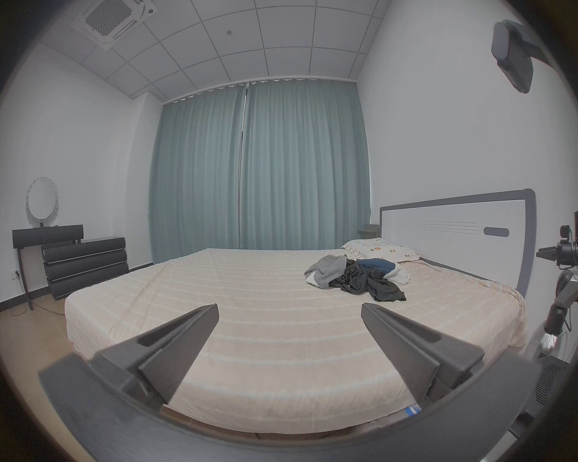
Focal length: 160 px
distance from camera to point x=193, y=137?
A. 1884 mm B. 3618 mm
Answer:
A
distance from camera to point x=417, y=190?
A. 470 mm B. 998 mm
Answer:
B
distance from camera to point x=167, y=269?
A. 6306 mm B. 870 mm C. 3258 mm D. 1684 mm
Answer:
B
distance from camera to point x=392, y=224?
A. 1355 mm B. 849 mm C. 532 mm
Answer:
A
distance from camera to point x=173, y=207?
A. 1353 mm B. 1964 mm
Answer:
B
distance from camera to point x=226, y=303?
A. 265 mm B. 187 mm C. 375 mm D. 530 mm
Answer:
D
